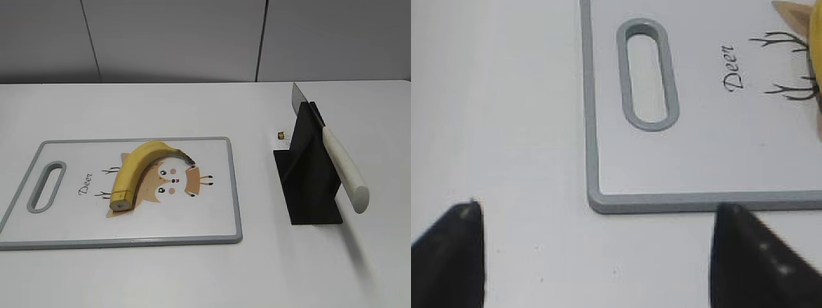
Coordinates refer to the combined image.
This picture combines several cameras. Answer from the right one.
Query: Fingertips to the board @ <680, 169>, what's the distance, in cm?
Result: 28.7
